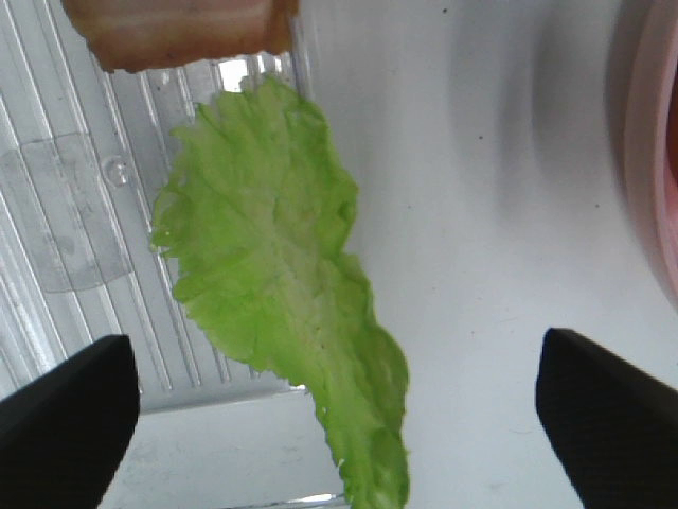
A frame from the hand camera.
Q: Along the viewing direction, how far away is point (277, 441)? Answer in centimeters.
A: Somewhere near 20.7 centimeters.
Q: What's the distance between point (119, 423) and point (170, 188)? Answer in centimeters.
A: roughly 7.7 centimeters
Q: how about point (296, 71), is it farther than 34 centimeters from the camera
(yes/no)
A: No.
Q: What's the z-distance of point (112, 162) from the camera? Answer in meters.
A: Point (112, 162) sits about 0.165 meters away.
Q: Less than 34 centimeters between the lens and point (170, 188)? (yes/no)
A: Yes.
